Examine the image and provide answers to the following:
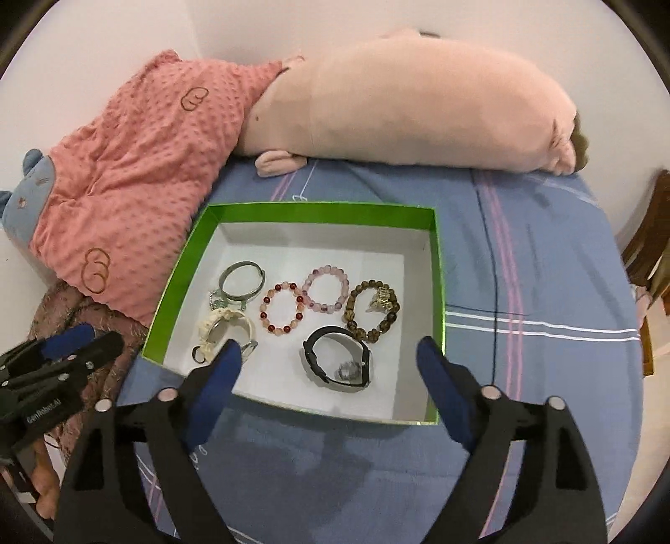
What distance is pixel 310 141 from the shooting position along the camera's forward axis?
382mm

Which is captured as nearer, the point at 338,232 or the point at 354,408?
the point at 354,408

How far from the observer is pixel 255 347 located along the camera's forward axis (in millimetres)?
266

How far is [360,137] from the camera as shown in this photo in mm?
350

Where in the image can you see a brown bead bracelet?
[372,312]

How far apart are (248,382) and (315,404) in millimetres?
77

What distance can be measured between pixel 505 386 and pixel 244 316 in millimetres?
291

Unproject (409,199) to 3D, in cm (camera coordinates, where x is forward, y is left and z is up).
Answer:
(35.3, -11.4, 10.7)

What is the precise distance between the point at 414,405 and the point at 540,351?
16.6cm

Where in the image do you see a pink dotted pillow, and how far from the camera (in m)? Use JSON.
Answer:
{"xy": [138, 168], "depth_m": 0.295}

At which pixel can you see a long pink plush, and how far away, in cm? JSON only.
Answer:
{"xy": [398, 105], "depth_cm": 30.3}

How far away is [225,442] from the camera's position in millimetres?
215

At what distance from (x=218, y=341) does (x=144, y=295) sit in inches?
4.93

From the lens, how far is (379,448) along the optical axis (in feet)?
0.66

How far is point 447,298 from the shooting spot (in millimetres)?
270

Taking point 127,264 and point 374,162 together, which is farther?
point 374,162

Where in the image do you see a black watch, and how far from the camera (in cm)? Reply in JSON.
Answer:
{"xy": [337, 364], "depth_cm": 24.9}

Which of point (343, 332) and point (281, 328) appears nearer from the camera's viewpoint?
point (343, 332)

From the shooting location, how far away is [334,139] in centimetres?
36.6

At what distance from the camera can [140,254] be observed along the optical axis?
0.904ft

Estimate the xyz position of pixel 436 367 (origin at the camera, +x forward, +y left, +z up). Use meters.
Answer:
(0.086, -0.040, -0.035)

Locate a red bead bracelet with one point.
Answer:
(283, 309)

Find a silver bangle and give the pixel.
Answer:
[243, 279]
